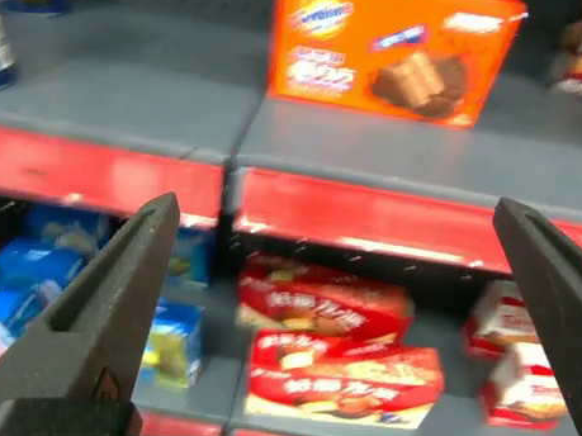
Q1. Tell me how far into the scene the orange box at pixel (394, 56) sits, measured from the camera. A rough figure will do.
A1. ~33 centimetres

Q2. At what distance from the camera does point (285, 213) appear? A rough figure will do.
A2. ~28 centimetres

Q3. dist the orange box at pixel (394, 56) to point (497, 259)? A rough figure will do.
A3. ~18 centimetres

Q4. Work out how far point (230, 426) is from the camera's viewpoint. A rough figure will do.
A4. ~56 centimetres

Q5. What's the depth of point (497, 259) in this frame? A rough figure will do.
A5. ~29 centimetres

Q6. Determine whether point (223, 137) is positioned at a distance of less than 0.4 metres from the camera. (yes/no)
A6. yes

